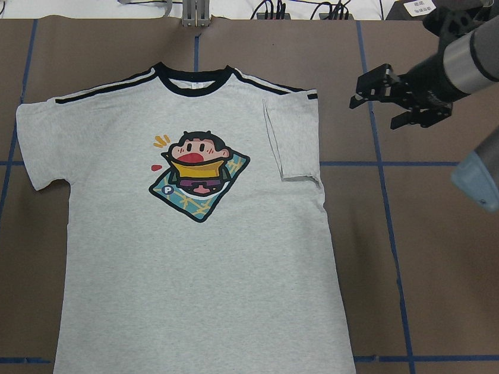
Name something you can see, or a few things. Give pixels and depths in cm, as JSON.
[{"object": "aluminium frame post", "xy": [195, 13], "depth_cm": 99.1}]
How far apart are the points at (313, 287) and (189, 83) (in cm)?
53.7
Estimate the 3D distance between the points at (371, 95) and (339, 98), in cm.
31.2
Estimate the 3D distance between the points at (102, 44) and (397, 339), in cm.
92.1
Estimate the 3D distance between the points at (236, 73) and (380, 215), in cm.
45.6
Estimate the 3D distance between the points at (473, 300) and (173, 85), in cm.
76.9
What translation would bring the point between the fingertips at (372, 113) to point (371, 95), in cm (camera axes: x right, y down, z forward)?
-2.9, -1.3, -6.6
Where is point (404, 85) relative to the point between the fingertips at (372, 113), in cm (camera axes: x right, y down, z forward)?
0.4, -1.5, -11.1
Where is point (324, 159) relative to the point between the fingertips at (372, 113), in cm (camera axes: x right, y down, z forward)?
-3.7, 6.0, 16.8
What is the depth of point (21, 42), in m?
1.012
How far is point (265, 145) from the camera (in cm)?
91.3
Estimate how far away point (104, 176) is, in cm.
88.6
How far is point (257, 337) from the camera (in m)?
0.770
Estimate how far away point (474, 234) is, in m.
0.852
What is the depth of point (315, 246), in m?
0.831
